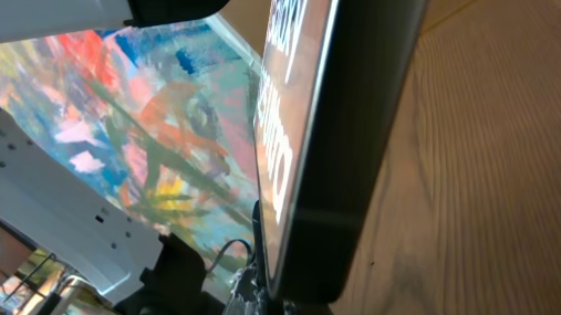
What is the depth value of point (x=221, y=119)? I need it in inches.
about 37.8 in

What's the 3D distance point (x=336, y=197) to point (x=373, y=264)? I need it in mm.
about 363 mm

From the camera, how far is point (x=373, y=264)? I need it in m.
about 0.375 m

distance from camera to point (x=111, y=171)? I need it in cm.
about 123.6 cm

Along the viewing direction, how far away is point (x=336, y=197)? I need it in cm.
about 4.0 cm

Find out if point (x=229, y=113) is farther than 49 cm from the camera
yes

